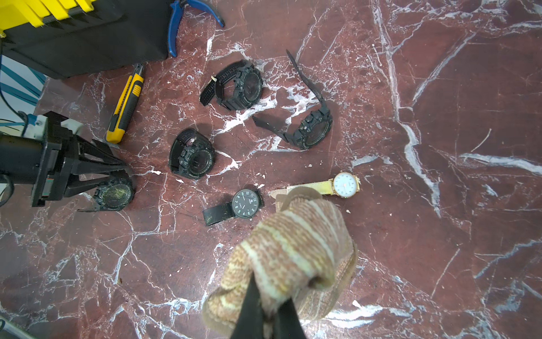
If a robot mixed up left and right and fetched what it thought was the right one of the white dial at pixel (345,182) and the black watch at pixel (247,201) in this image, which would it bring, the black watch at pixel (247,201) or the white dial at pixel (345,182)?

the black watch

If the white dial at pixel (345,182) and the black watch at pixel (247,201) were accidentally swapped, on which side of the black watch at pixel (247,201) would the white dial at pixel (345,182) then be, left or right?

left

